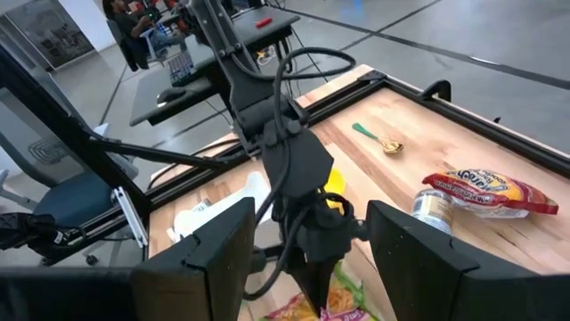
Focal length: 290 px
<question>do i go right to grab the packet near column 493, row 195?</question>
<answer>yes</answer>
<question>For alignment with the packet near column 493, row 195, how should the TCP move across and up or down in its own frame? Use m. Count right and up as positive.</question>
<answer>[+0.269, -0.122]</answer>
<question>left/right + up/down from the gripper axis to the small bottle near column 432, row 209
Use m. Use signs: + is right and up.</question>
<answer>[+0.205, -0.159]</answer>
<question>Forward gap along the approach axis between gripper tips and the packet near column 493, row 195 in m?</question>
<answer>0.248</answer>
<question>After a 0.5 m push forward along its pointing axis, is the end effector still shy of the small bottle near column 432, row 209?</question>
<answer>no</answer>
